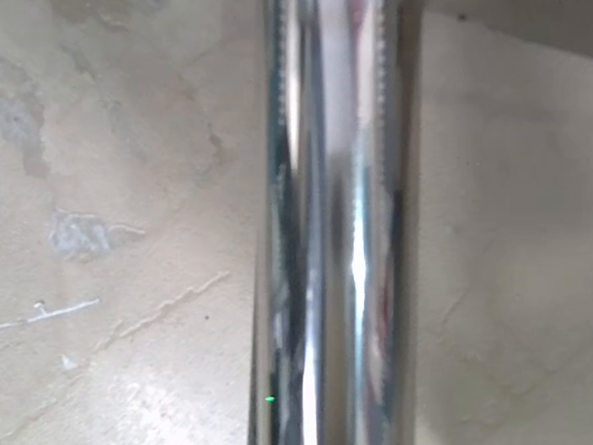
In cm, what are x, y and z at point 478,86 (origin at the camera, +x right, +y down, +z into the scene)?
(4.7, -3.2, 14.7)

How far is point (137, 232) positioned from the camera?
16.7cm

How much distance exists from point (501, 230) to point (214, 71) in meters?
0.09

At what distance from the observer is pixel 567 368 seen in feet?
0.45

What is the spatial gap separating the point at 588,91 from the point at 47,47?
151 mm

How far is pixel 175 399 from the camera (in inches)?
6.32

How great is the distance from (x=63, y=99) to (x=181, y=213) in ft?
0.16

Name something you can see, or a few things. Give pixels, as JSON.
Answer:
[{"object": "chrome hoe", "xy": [332, 262]}]

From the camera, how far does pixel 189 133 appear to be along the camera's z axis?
16.5 cm

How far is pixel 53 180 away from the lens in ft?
0.57

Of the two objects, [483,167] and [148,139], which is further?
[148,139]

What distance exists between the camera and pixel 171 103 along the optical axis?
167 mm

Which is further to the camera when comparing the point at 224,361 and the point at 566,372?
the point at 224,361

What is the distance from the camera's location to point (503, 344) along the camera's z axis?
0.14 metres

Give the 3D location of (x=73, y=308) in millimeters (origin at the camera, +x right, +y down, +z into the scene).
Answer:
(-64, 24, 170)

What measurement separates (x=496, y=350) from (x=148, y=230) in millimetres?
101

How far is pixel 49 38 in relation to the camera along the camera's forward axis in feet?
0.58
